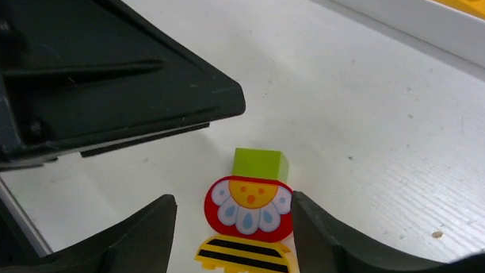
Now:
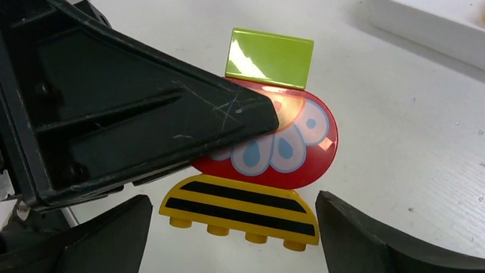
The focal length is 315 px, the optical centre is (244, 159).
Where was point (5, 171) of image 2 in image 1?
out of view
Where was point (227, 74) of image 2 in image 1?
moved
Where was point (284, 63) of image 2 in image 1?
moved
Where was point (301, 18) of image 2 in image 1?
out of view
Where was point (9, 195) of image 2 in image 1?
moved
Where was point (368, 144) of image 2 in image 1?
[314, 100]
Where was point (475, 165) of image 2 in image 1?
[404, 116]
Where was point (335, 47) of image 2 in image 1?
[284, 13]
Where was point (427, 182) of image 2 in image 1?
[364, 132]
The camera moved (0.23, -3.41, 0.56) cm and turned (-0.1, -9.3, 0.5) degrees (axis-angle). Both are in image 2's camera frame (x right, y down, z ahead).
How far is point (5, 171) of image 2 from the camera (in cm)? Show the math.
Match in image 1: out of view, so can't triangulate
Depth by eye ≈ 9.9 cm
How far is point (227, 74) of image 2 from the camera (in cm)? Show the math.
Match in image 1: it moved, so can't triangulate
Depth by eye ≈ 12.0 cm
